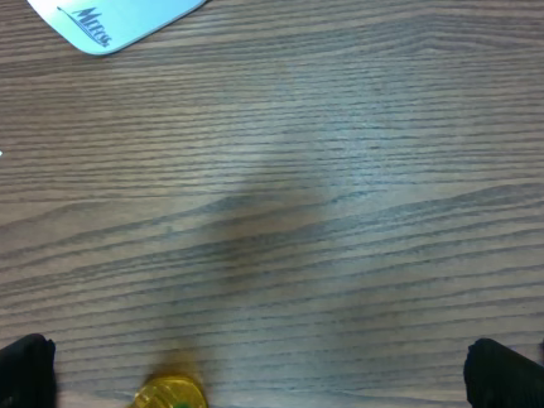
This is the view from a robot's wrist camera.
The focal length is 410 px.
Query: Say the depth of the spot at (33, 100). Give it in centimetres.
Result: Approximately 25.6 centimetres.
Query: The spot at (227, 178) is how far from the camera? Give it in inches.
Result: Approximately 9.7 inches.
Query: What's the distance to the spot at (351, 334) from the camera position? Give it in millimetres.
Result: Approximately 242 millimetres.
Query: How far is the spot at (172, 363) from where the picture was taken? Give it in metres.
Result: Approximately 0.250 metres.
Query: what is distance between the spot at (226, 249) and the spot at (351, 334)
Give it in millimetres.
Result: Approximately 90 millimetres.
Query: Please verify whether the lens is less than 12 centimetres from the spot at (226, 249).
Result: No.
